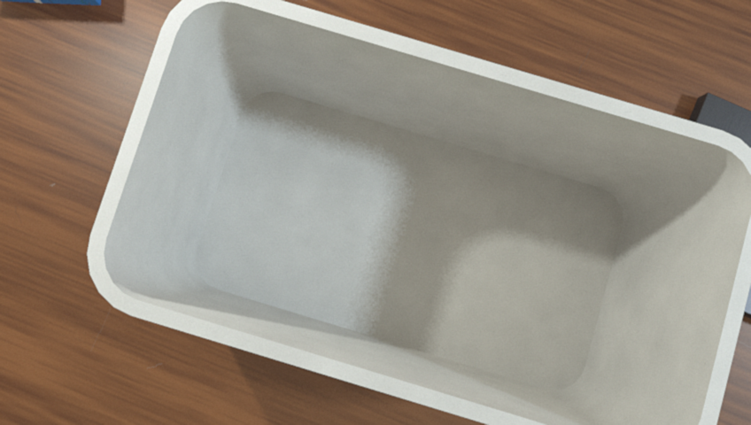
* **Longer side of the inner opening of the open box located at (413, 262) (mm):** 294
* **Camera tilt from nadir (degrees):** 5
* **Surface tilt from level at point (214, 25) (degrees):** 90
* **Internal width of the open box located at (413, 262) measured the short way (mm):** 153
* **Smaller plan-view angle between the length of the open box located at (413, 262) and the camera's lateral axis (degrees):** 17
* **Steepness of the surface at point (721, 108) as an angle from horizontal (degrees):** 0
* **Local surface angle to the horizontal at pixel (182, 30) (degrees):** 89
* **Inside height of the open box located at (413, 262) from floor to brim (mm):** 158
